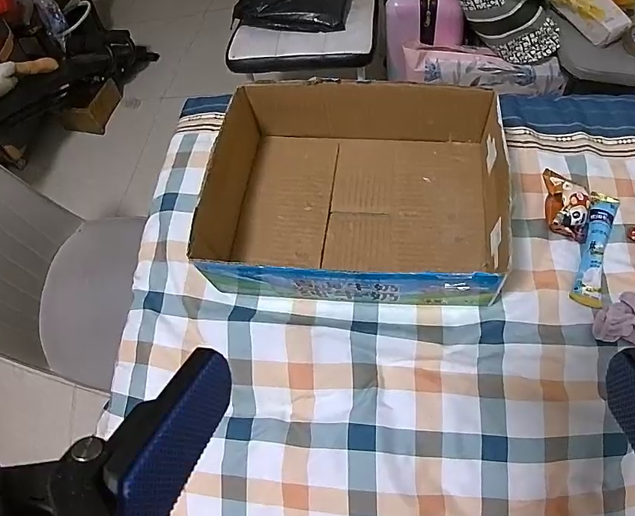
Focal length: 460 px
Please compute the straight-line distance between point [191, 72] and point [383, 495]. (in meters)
Around 1.863 m
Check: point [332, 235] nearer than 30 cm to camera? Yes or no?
No
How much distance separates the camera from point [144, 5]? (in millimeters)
Around 2185 mm
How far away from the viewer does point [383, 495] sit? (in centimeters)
Around 43.5 cm
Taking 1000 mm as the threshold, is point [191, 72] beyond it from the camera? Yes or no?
Yes
